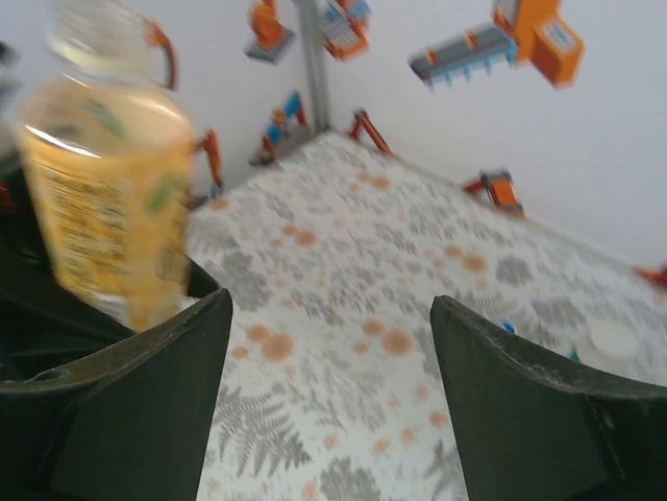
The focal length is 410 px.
(1) Coming at the yellow-labelled bottle at (107, 141) from the same side as the pale round bottle cap at (615, 339): is that the right or left in the camera image? Format: JSON
Solution: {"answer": "right"}
(2) Asked which side of the yellow-labelled bottle at (107, 141) the pale round bottle cap at (615, 339) is on, which answer would be the truth, right or left? Format: JSON
Solution: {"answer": "right"}
(3) Does the pale round bottle cap at (615, 339) fail to be farther from the camera than the yellow-labelled bottle at (107, 141)? Format: JSON
Solution: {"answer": "no"}
